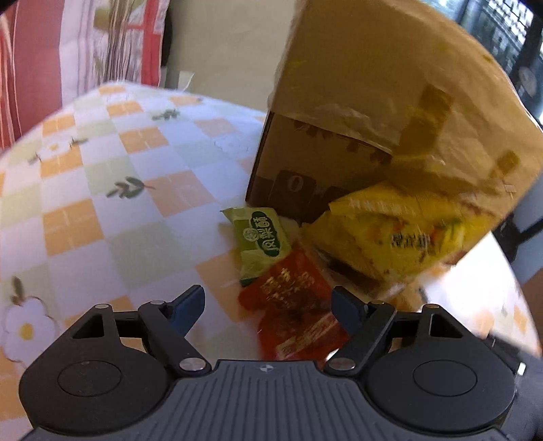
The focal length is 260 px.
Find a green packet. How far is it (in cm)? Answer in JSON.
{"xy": [263, 242], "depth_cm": 20.0}
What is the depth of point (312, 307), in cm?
17.8
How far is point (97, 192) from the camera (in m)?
0.204
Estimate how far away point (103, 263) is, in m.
0.165
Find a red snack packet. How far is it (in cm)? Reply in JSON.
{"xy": [298, 326], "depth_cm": 16.6}
